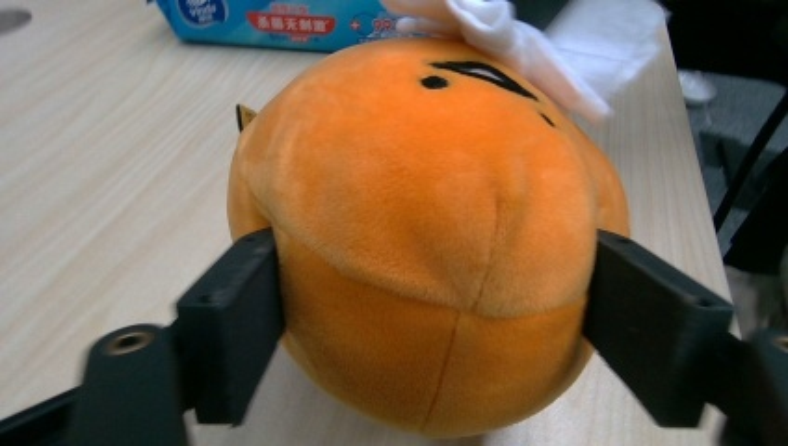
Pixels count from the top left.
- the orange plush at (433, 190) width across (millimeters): 90
